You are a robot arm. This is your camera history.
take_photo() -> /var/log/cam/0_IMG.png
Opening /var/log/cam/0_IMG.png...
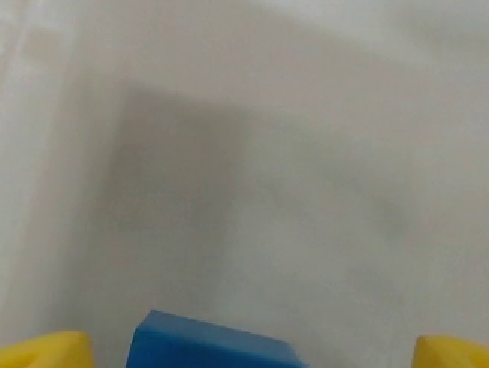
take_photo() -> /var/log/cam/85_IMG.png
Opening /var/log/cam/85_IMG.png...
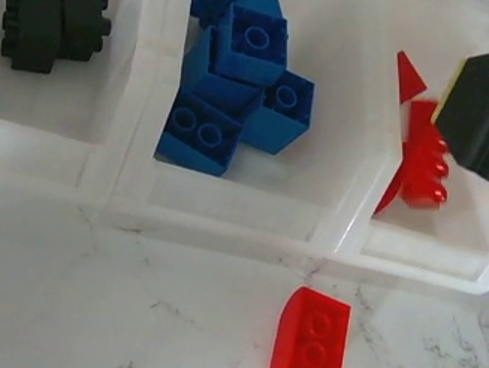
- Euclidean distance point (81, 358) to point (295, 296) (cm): 11.2
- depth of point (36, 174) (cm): 25.2
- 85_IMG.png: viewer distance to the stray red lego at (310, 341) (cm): 30.2
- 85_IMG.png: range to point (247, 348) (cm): 30.7
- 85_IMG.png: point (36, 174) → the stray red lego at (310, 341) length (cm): 15.8
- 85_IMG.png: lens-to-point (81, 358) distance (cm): 26.7
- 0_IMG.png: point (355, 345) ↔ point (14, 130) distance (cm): 12.4
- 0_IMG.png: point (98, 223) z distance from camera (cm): 17.6
